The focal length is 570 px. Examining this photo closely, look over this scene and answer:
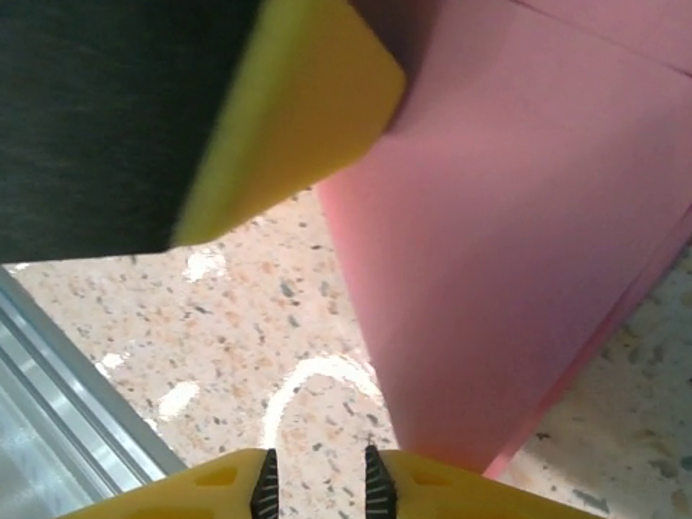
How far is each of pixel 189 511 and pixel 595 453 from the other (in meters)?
0.063

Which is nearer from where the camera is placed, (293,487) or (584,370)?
(584,370)

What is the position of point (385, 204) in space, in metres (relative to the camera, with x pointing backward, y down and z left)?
(-0.099, -0.009, -0.007)

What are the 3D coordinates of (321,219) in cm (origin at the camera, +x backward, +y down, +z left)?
(-10.9, -0.8, 0.5)

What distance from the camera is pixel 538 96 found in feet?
0.257

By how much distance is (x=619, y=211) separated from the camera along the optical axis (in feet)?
0.253

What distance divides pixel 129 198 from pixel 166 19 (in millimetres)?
20

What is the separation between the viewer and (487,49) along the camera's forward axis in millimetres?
80

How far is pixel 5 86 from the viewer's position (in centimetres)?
4.8

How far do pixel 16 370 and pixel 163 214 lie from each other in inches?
9.26

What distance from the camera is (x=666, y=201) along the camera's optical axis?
0.241ft

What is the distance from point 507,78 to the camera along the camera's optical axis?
0.080 m

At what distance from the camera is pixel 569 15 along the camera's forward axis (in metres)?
0.073

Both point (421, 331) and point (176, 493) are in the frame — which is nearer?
point (176, 493)

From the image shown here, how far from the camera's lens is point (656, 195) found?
0.074 m

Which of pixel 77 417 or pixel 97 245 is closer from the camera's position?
pixel 97 245

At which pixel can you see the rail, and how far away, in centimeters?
[23,362], 24.2 centimeters
